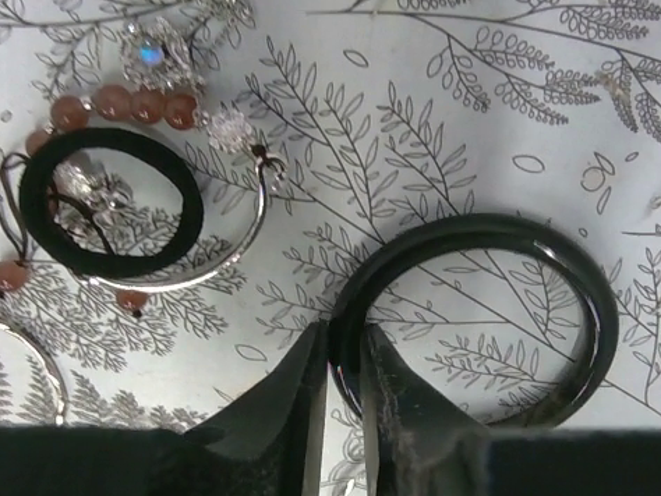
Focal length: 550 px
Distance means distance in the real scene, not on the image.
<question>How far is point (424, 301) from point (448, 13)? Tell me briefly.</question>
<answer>Going straight from point (424, 301) to point (448, 13) covers 7.1 centimeters.</answer>
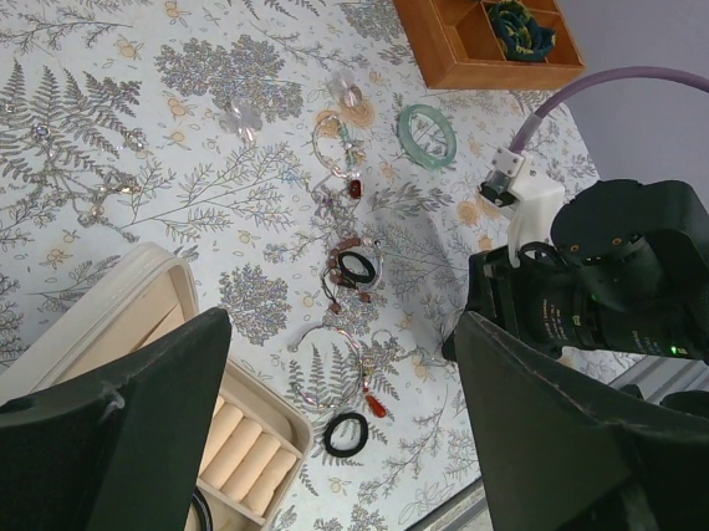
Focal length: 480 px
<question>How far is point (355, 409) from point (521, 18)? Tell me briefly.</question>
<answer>Going straight from point (355, 409) to point (521, 18) covers 51.8 centimeters.</answer>
